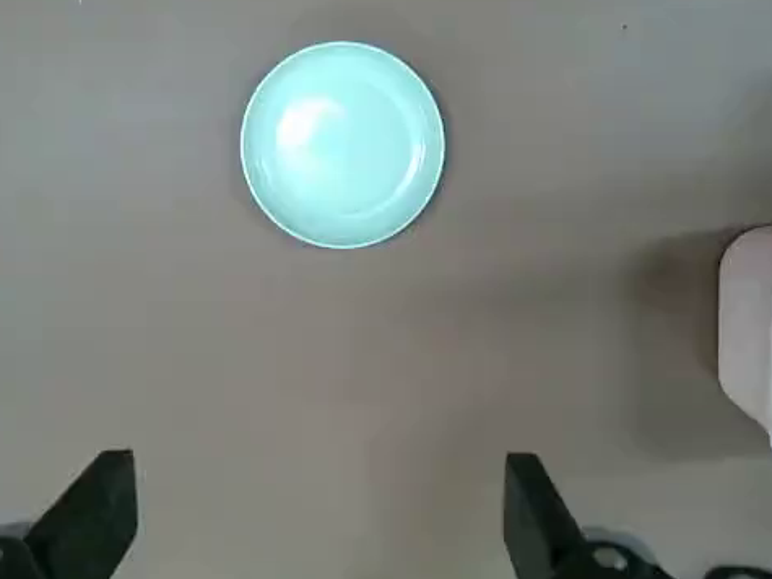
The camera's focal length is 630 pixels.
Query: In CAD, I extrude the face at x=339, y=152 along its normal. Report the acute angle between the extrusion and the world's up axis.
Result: 1 degree
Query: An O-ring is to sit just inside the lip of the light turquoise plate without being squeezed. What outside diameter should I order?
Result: 18cm
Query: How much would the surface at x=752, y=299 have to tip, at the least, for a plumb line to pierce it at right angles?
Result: 80 degrees
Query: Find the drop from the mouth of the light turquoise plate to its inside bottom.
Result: 2cm
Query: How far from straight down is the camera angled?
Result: 13 degrees
